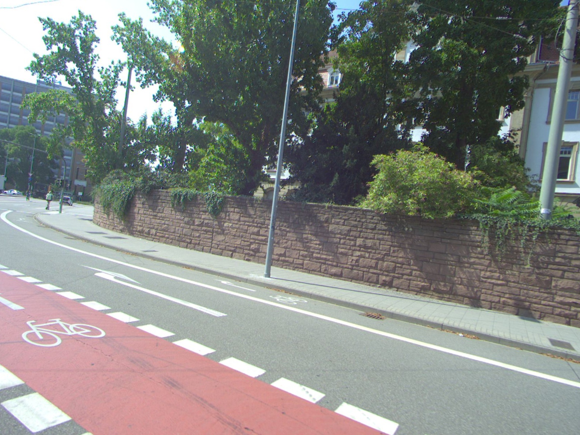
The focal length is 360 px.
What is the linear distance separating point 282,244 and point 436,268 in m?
5.19

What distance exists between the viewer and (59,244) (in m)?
11.9

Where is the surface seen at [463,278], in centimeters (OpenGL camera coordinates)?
(477, -163, -1009)

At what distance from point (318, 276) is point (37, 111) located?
27.5 meters

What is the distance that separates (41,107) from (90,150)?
17.2ft

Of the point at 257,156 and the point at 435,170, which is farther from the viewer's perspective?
the point at 257,156

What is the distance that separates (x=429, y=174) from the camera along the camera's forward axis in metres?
10.4

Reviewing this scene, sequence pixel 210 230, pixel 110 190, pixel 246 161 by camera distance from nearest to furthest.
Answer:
1. pixel 210 230
2. pixel 246 161
3. pixel 110 190

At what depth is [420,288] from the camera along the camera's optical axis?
10579 millimetres

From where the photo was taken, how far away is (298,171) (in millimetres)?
15445

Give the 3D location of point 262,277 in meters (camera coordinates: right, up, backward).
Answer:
(-0.81, -1.66, -10.27)

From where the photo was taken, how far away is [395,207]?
39.8ft

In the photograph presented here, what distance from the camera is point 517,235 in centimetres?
953

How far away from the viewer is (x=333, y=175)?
1530 cm

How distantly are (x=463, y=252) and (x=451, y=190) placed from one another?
209cm

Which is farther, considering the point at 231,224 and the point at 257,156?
the point at 257,156

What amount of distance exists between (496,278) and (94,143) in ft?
94.7

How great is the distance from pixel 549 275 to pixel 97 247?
14.2 m

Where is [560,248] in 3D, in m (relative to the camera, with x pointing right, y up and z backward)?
(6.62, -0.75, -9.10)

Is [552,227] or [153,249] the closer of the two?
[552,227]

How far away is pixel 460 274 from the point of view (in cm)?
1015

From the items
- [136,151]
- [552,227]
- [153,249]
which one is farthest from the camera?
[136,151]

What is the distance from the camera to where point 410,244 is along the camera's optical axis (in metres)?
10.8
